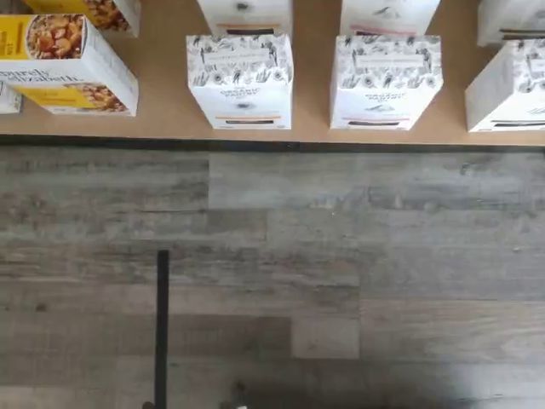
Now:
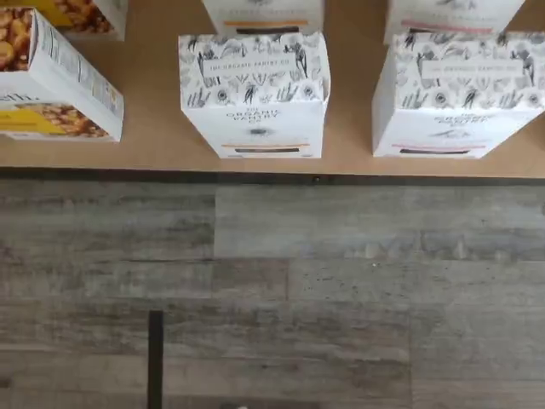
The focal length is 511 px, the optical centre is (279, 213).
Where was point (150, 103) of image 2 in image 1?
[159, 86]
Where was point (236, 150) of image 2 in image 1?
[226, 121]
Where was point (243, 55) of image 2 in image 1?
[232, 50]
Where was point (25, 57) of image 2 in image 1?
[79, 49]
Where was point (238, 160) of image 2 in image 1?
[228, 130]
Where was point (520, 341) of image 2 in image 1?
[442, 269]
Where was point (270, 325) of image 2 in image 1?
[252, 260]
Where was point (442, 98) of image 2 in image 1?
[369, 81]
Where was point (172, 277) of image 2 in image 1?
[175, 224]
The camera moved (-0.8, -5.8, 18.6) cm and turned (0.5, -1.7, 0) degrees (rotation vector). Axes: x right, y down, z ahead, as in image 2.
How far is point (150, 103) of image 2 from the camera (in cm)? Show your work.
Same point in image 1: (159, 86)
Lens distortion: small
With the camera's turn undone = (159, 86) rotated by (-0.5, 1.7, 0) degrees = (175, 92)
Disparity in x = 175 - 150 = 25 px
Pixels from centre = 175 - 279 = -104 px
Depth = (focal length × move right - pixels from centre × move ahead) / disparity = (511 × (-0.8) - (-104) × 18.6) / 25 = (-408.8 - (-1934.4)) / 25 = 1525.6 / 25 = 61.0 cm
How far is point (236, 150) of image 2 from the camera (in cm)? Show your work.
Same point in image 1: (226, 121)
Lens distortion: small
With the camera's turn undone = (226, 121) rotated by (-0.5, 1.7, 0) degrees = (241, 126)
Disparity in y = 126 - 150 = -24 px
Pixels from centre = 126 - 213 = -87 px
Depth = (focal length × move down - pixels from centre × move ahead) / disparity = (511 × (-5.8) - (-87) × 18.6) / (-24) = (-2963.8 - (-1618.2)) / (-24) = -1345.6 / (-24) = 56.1 cm
